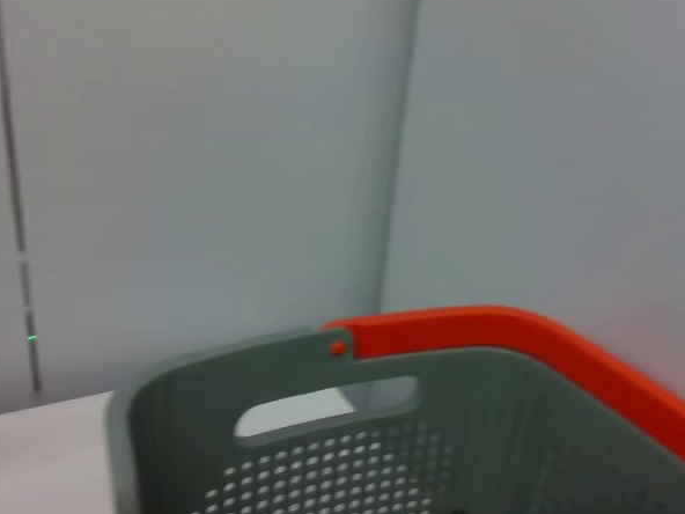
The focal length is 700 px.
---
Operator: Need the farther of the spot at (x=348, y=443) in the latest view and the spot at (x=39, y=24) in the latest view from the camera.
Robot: The spot at (x=39, y=24) in the latest view.
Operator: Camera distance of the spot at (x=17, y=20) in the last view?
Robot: 0.52m.
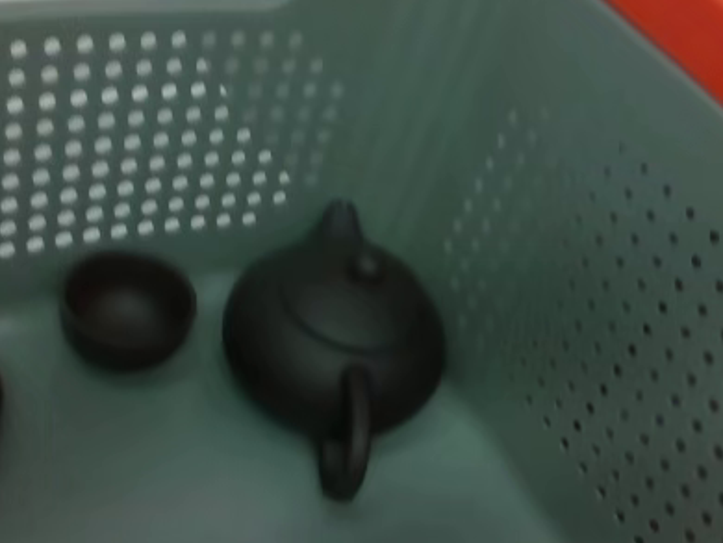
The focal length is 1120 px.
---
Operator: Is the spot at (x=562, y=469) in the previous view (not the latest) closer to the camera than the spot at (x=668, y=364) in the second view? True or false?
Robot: False.
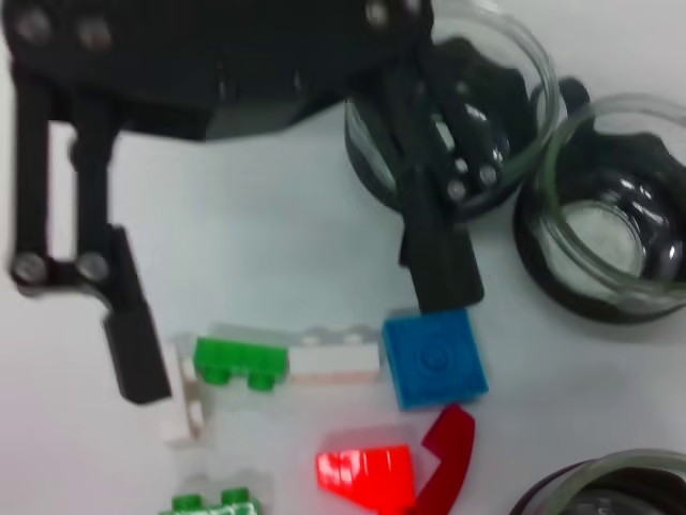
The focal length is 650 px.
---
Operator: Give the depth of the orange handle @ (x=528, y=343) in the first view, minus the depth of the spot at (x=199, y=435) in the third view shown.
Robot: 0.19m.
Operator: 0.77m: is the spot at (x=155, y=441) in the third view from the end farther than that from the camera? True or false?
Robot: False.
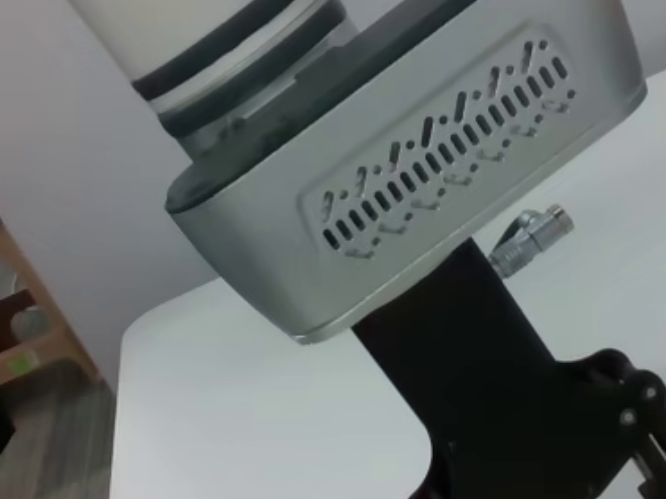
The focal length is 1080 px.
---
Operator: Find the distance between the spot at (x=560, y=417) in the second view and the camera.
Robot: 0.41m.
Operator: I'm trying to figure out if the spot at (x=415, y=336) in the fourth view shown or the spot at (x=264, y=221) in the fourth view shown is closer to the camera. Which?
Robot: The spot at (x=264, y=221) in the fourth view shown.
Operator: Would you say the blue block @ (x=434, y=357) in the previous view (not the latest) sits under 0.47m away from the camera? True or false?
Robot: True.
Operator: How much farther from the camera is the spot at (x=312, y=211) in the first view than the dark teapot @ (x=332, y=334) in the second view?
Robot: 0.29m.
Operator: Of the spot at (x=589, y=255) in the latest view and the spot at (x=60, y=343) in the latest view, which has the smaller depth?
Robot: The spot at (x=589, y=255) in the latest view.
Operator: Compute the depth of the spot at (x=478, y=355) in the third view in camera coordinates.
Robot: 0.24m.
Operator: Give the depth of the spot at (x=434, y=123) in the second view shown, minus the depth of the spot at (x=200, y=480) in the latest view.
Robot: -0.13m.
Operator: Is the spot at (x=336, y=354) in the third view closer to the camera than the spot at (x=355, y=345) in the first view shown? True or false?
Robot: True.
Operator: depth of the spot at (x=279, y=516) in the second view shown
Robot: 0.39m.
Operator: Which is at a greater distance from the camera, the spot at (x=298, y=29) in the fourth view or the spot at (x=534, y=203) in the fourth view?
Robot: The spot at (x=534, y=203) in the fourth view.
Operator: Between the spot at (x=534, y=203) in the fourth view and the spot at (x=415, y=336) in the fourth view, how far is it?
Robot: 0.38m.
